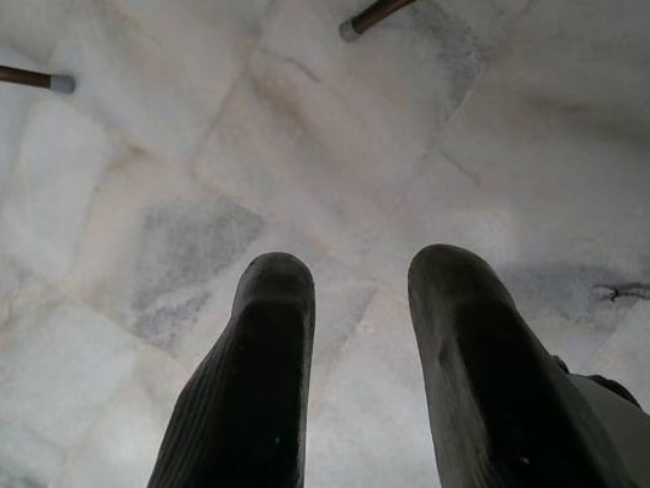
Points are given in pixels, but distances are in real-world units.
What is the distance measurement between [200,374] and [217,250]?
64.9 centimetres

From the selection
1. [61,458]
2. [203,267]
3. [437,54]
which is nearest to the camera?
[437,54]

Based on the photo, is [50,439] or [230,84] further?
[50,439]

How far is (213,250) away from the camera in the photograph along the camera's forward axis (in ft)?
2.31

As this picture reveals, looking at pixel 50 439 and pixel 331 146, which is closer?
pixel 331 146

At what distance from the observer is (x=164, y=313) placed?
0.72 meters

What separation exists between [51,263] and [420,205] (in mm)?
562

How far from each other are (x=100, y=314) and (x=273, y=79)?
0.43 m

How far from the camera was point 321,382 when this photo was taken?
0.68m

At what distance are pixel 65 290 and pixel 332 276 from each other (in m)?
0.42

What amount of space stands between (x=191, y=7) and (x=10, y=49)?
1.024ft

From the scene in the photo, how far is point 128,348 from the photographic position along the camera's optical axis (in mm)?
740

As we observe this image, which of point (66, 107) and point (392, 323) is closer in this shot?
point (392, 323)

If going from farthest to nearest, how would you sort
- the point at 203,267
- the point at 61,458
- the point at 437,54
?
the point at 61,458 → the point at 203,267 → the point at 437,54

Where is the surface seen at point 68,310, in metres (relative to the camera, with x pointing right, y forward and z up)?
(-0.392, 0.758, -0.103)

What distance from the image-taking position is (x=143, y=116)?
0.72 m

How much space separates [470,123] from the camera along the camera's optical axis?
633 mm

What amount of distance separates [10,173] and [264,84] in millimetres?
432

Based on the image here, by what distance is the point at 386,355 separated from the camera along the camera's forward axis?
2.180 ft

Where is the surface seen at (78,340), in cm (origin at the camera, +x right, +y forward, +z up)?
(-37.8, 75.8, -14.8)

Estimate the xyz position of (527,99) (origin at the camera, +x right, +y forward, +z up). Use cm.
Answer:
(25.4, 61.9, 18.1)

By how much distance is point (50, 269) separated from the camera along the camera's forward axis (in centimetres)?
76.2

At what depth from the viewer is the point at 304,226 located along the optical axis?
679mm
